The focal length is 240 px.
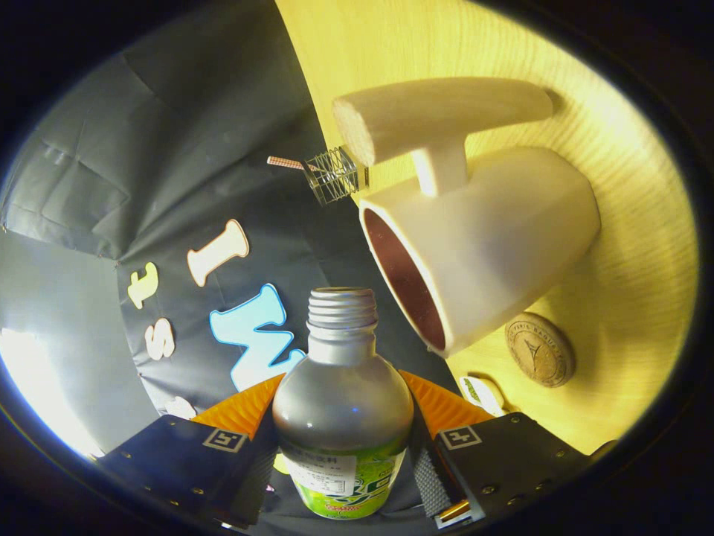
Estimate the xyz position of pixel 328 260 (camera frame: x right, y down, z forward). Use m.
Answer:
(-0.078, -0.025, 0.664)

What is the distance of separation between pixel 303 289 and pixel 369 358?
57.4cm

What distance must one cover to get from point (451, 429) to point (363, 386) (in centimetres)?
4.2

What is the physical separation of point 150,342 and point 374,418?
1108mm

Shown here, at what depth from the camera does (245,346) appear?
636mm

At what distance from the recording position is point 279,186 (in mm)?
755

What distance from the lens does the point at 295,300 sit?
649mm

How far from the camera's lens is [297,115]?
24.20 inches

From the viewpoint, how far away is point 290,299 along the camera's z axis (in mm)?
651

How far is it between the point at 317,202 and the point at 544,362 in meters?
0.711

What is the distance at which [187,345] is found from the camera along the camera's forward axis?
0.668 metres

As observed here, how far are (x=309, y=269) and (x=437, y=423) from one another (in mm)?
614

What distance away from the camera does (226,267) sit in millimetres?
710

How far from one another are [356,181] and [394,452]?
0.434m

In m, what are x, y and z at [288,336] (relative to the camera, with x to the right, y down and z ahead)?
(-0.185, 0.213, 0.625)

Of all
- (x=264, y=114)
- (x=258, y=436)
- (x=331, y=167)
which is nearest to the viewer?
(x=258, y=436)

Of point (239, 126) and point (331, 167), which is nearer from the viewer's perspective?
point (331, 167)

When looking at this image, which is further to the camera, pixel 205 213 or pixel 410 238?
pixel 205 213

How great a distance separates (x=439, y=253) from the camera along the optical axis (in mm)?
71

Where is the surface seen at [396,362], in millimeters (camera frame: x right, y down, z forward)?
(104, 277, 576)

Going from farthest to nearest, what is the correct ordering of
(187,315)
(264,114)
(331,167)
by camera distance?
(187,315)
(264,114)
(331,167)

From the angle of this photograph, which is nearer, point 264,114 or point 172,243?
point 264,114

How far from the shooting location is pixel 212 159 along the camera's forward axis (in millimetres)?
663
